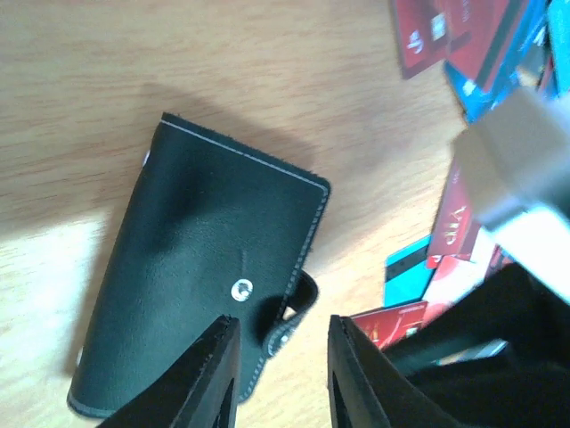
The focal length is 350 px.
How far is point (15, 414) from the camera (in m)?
0.122
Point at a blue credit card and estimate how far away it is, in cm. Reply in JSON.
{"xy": [408, 275], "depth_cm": 23.7}
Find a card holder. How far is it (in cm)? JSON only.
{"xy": [223, 218], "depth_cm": 12.5}
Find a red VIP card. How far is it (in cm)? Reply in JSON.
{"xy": [385, 325], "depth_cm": 23.6}
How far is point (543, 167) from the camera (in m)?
0.065
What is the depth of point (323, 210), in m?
0.147
